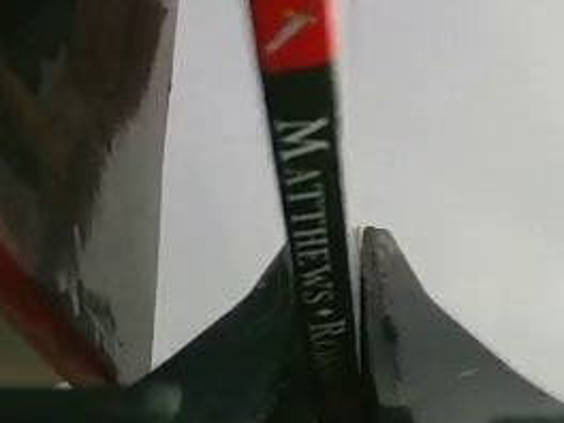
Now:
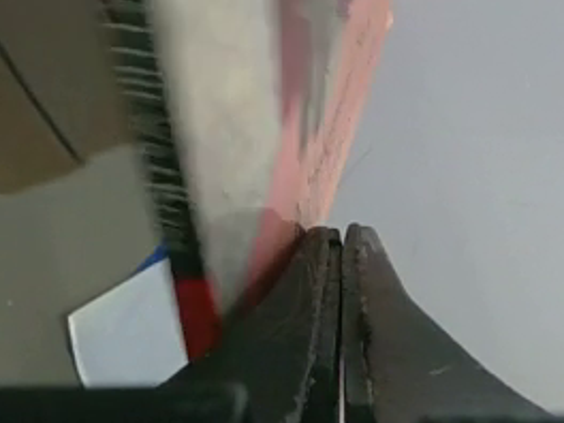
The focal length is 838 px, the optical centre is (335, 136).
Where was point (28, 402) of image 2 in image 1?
on the gripper
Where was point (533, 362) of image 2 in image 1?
hidden
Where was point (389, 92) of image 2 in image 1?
hidden
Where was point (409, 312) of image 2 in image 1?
on the gripper
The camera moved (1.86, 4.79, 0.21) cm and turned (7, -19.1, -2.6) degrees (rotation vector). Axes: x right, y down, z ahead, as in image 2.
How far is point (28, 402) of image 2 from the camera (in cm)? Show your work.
In image 1: it moves with the camera, so can't triangulate
Depth ≈ 3.5 cm
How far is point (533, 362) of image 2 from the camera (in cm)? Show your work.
In image 1: hidden, so can't triangulate
Depth ≈ 95.7 cm
